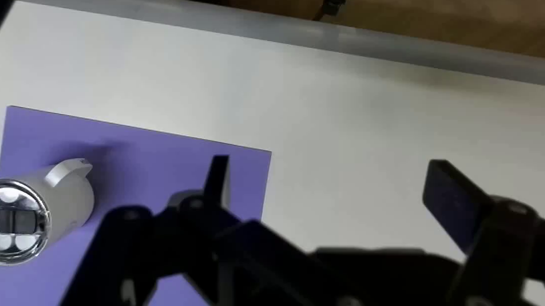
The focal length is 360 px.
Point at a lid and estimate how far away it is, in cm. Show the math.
Pixel: (7, 213)
Edges: (7, 179), (7, 264)
Span in pixels = 264 - 179 = 85 px
Real span ≈ 8.4 cm
Depth = focal length · real span / span in pixels = 360 · 8.4 / 85 = 35.6 cm
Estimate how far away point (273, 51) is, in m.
0.44
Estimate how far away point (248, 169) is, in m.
0.45
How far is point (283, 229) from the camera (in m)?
0.46
